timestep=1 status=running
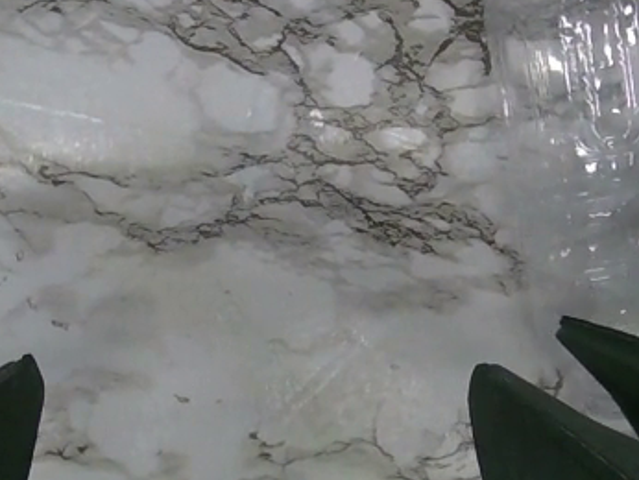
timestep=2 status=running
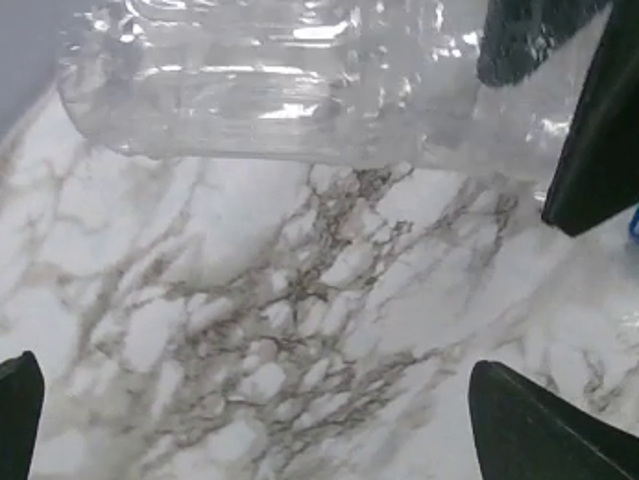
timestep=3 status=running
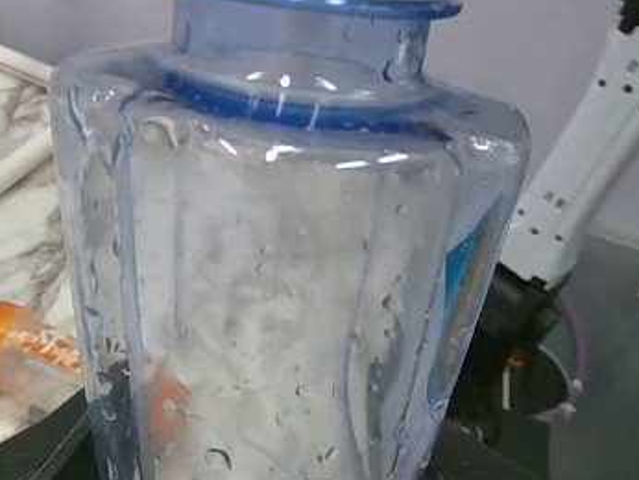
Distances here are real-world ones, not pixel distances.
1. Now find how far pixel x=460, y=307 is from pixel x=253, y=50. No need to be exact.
Roughly 36 mm.
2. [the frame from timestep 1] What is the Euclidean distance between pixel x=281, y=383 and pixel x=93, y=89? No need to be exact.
Straight line: 132 mm.
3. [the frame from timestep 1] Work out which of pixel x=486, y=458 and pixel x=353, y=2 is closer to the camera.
Going with pixel x=486, y=458.
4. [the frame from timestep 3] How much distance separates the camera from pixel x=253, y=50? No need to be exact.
About 72 mm from the camera.
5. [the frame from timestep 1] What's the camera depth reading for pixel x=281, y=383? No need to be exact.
Roughly 289 mm from the viewpoint.
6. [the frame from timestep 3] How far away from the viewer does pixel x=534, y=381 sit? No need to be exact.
Pixel x=534, y=381 sits about 695 mm away.
